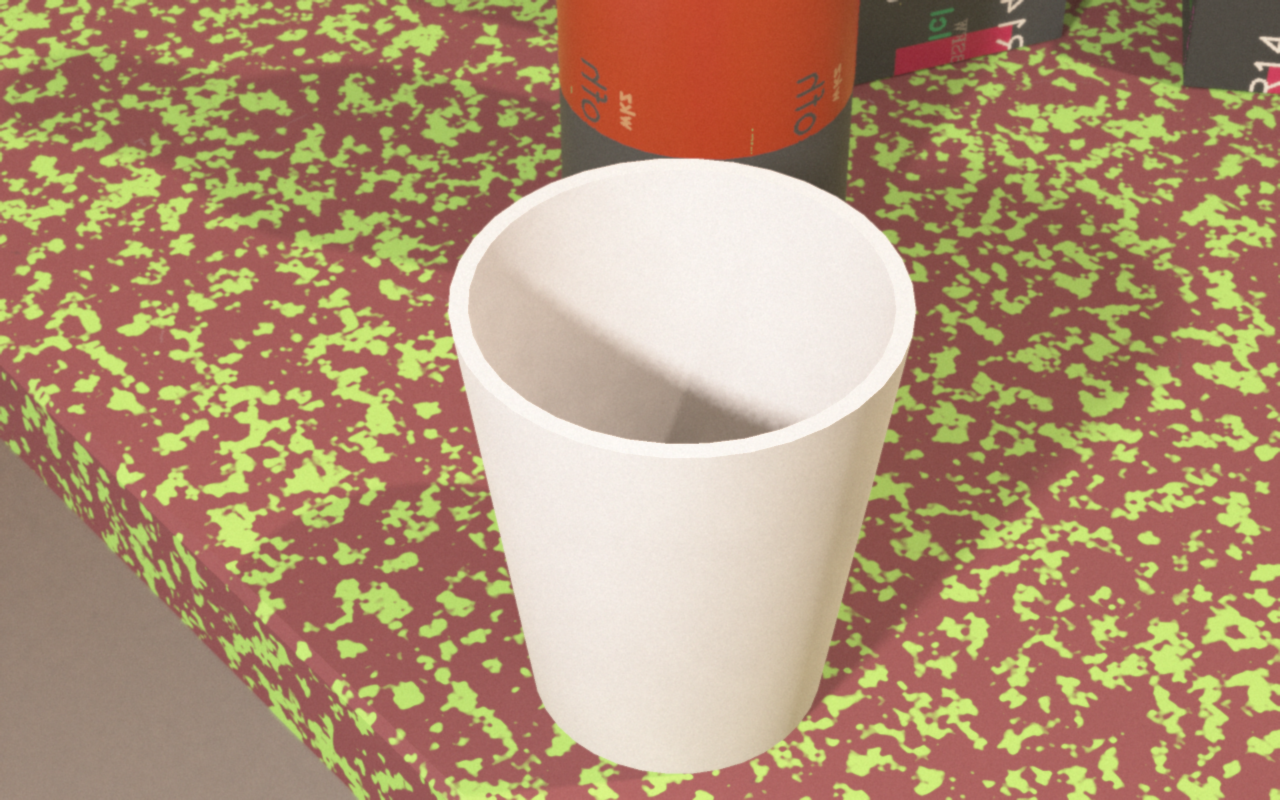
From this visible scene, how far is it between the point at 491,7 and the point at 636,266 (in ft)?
0.637

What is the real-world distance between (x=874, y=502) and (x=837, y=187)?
0.244 feet

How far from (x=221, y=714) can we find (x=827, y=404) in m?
1.124

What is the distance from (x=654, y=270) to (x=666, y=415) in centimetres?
3.0

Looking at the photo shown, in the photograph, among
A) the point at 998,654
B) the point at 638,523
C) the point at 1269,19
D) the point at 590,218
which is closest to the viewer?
the point at 638,523

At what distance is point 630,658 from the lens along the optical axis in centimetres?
42.1

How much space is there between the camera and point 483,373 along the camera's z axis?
394 mm

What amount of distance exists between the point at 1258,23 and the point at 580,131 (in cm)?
16.4

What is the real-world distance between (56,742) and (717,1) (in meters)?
1.109

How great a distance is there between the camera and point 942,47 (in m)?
0.597

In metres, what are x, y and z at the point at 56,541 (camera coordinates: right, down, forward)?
(-0.363, 0.088, 1.621)

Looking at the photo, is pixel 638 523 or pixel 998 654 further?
pixel 998 654

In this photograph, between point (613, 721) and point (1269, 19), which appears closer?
point (613, 721)

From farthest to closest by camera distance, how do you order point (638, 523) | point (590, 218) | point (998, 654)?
point (998, 654)
point (590, 218)
point (638, 523)

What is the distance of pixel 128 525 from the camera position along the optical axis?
1.670 ft

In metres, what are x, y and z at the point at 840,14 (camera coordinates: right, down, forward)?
(0.039, -0.074, 0.501)

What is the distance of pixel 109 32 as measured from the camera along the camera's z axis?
0.612 meters

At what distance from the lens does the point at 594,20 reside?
0.498 meters

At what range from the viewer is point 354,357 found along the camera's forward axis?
0.525 m

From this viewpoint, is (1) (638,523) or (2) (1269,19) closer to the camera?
(1) (638,523)

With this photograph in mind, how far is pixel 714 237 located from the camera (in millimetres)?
439

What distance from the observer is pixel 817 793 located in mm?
442

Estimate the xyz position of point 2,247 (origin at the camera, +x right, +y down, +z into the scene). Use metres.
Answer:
(-0.135, -0.032, 0.552)
